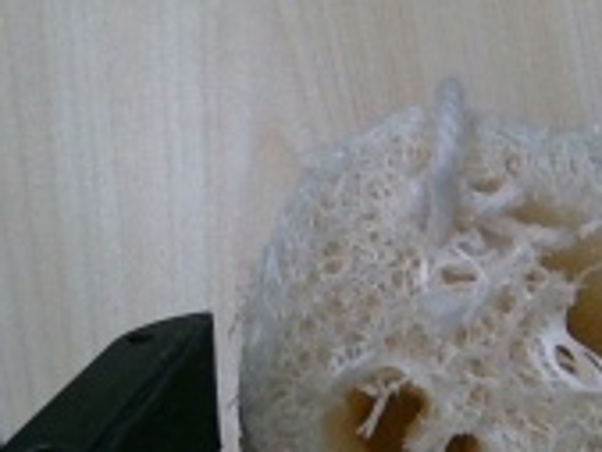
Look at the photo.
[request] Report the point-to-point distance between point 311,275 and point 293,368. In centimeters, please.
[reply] About 1.1 centimetres, straight-line.
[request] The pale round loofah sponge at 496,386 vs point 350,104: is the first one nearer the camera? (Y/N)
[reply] Y
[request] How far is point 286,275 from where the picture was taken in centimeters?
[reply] Roughly 9.0 centimetres.
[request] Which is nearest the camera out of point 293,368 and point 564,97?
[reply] It looks like point 293,368 is nearer.
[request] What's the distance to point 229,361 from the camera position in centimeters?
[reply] Approximately 17.2 centimetres.
